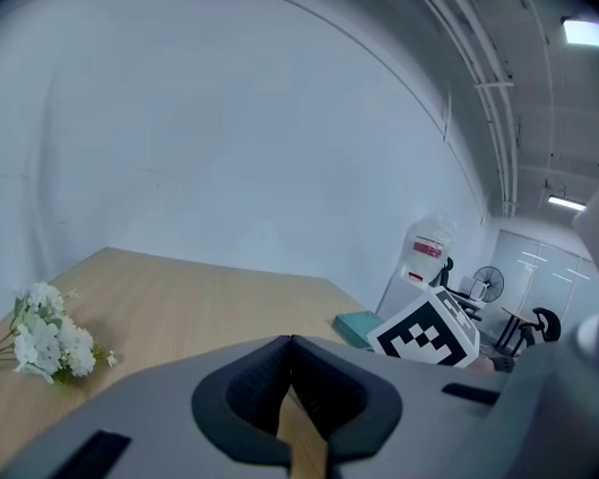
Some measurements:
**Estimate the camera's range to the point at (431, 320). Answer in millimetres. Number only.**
103

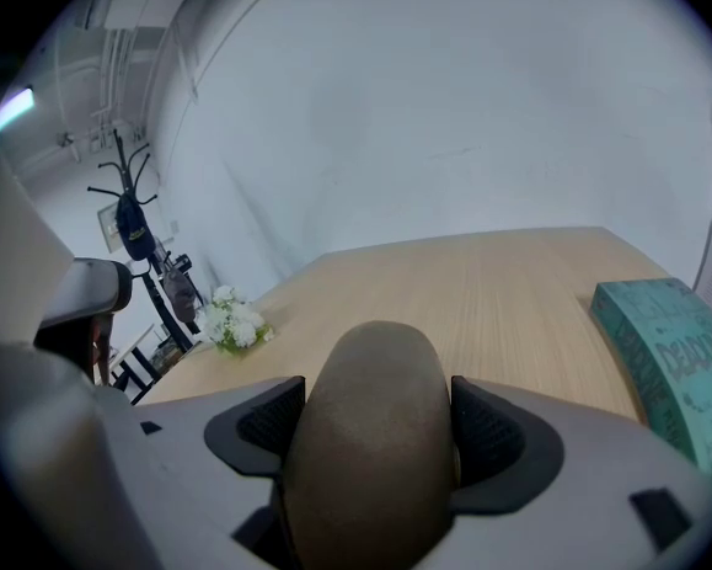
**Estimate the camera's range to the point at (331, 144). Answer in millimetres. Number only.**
595

